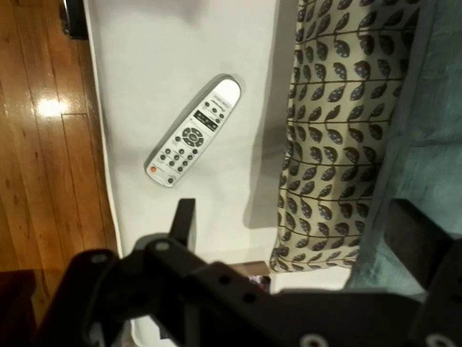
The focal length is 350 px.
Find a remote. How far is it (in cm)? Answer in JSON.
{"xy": [180, 150], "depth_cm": 47.9}
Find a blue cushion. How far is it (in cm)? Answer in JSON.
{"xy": [454, 169], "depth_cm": 26.8}
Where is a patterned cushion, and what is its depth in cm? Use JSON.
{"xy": [353, 35], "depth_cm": 35.0}
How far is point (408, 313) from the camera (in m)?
0.09
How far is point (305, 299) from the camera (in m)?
0.09
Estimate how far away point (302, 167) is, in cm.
39.7
